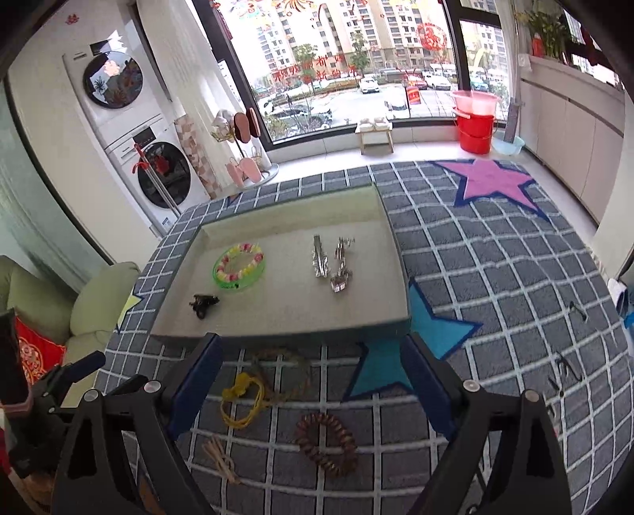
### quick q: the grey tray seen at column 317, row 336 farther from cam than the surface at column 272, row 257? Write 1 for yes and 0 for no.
0

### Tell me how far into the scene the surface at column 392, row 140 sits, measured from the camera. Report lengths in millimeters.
About 1684 mm from the camera.

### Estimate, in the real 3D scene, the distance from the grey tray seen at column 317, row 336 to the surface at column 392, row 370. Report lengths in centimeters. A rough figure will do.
Close to 7 cm.

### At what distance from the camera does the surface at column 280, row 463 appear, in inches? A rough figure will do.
Close to 6 in.

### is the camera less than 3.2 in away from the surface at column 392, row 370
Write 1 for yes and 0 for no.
0

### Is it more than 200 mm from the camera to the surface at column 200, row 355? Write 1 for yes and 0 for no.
0

